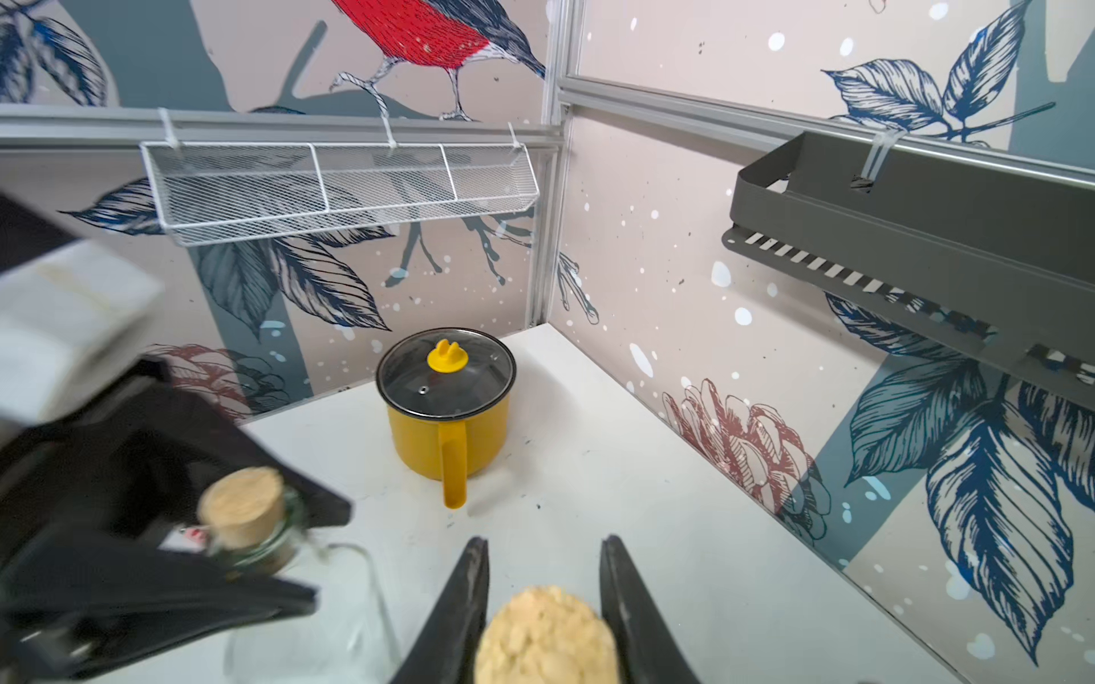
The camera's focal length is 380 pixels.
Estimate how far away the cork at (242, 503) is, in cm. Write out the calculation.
True size ~ 2.6 cm
Edges: (228, 475), (261, 541)
Size in the image = sqrt((261 - 228)**2 + (541 - 475)**2) = 74 px
Distance from the camera = focal length * true size / size in the image = 380 * 2.6 / 74 = 13.4 cm
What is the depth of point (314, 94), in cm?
47.5
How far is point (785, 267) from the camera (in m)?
0.321
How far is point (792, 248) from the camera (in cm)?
33.6
